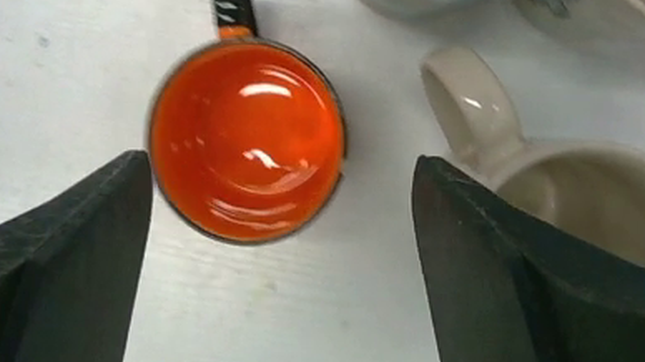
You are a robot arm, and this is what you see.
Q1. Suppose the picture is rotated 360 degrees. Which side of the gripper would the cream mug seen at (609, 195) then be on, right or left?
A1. right

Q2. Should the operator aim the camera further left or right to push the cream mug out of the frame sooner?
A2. left

